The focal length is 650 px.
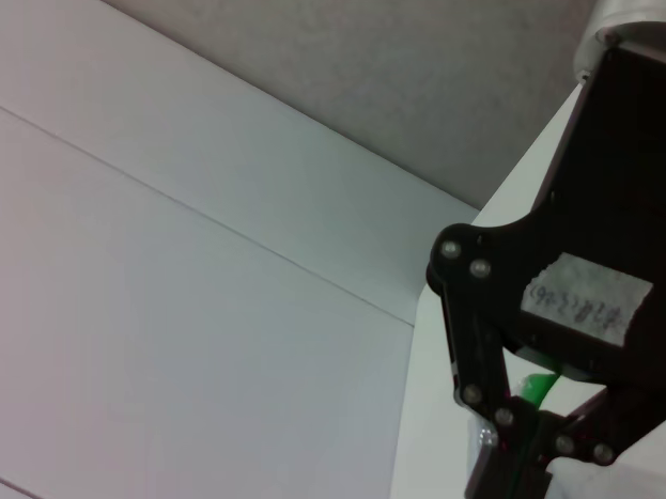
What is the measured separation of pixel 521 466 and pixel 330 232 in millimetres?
676

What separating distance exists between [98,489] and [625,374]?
41.4cm

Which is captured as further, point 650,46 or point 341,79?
point 341,79

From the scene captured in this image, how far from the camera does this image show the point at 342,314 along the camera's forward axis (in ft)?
2.362

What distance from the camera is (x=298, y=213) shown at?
822 millimetres

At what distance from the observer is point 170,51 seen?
3.148 ft

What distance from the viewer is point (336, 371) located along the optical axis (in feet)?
2.141

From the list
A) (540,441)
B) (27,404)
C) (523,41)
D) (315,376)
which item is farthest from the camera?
(523,41)

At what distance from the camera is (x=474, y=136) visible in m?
0.980

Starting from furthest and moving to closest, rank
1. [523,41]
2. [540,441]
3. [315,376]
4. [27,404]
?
[523,41] > [315,376] > [27,404] > [540,441]

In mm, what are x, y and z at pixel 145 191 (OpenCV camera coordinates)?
(-206, -64, 716)

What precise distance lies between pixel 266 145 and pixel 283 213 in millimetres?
139

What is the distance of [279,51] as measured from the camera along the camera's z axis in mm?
964

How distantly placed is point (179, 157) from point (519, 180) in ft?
1.306

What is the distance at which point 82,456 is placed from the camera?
474 mm

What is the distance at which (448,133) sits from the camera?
984mm

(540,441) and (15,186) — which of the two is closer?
(540,441)

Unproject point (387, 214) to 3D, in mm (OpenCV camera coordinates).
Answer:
(77, -50, 917)

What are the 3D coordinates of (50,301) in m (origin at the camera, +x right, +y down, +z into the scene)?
(-0.242, 0.045, 0.558)

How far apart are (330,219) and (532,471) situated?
0.700m

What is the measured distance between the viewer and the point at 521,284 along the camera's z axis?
0.513ft

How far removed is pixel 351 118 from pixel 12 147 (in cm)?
49.7

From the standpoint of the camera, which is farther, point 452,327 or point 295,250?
point 295,250
